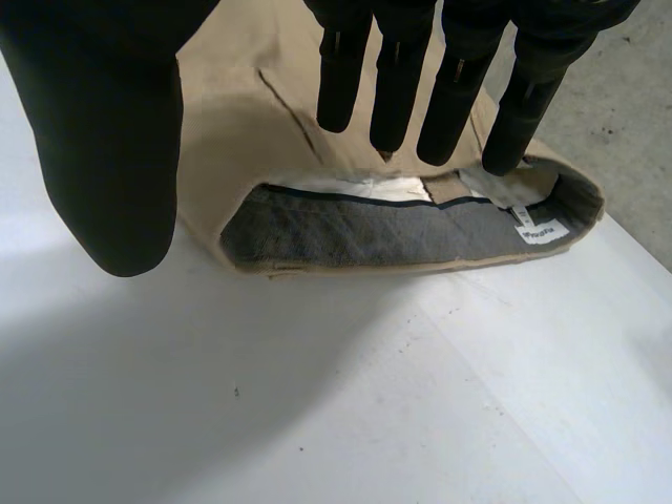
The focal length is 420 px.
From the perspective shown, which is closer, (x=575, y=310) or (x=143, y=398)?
(x=143, y=398)

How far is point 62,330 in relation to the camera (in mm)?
104

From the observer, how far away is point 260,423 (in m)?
0.115

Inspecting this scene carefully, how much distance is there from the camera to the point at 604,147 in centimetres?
58.1

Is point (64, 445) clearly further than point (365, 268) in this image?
No

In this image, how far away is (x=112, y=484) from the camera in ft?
0.293

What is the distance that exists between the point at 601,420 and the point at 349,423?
15.9cm

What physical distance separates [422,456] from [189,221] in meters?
0.113

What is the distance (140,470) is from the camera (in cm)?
9.3

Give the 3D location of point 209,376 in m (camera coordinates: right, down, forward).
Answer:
(-0.035, 0.036, 0.116)

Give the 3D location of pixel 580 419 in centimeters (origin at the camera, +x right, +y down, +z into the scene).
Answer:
(12.1, 8.4, 20.1)

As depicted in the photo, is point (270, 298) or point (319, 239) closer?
point (270, 298)

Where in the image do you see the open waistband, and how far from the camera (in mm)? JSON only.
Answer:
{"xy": [399, 237], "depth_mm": 214}

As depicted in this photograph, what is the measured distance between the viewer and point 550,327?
247mm

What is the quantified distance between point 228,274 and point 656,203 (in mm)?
639

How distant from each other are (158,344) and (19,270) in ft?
0.133

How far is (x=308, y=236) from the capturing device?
0.589 feet

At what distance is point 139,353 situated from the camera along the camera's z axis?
4.33 inches
